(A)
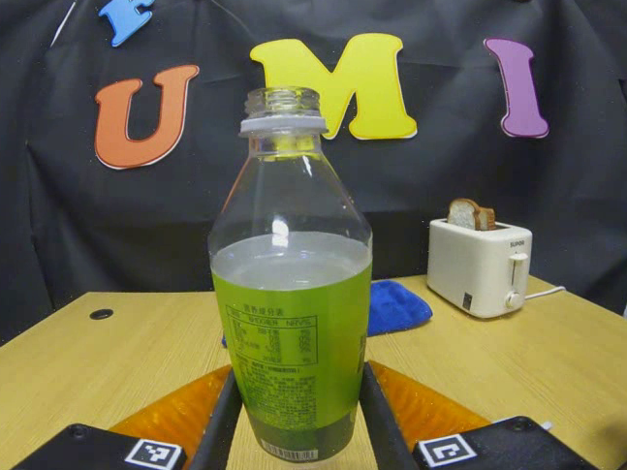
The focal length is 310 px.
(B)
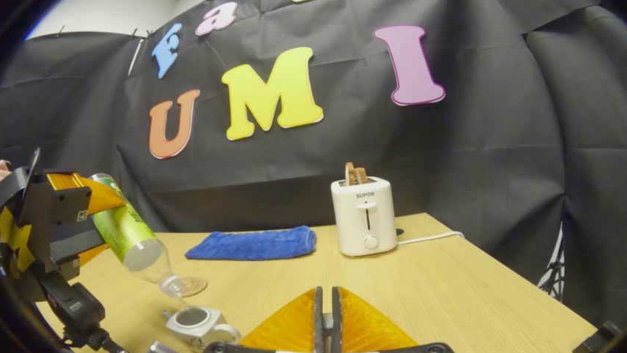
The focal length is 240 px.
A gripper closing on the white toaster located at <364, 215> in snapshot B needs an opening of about 12.0 centimetres.
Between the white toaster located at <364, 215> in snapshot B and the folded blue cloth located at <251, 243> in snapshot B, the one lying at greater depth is the folded blue cloth.
